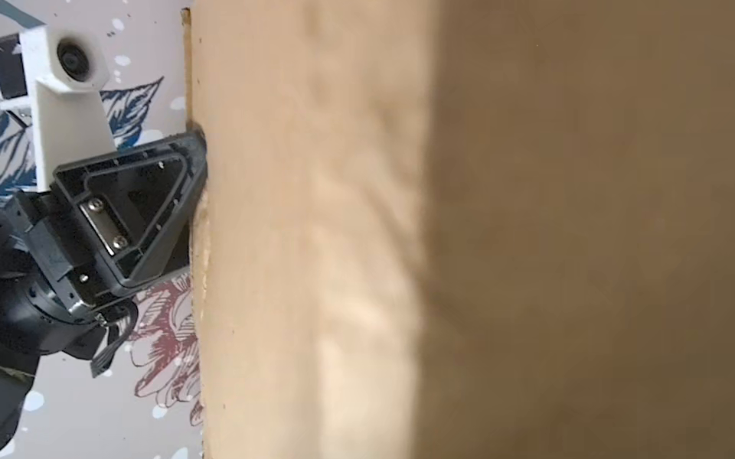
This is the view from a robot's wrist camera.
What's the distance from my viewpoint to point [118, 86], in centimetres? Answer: 69.2
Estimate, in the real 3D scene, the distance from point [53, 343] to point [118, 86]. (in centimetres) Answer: 42.2
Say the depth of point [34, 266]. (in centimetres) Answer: 33.8
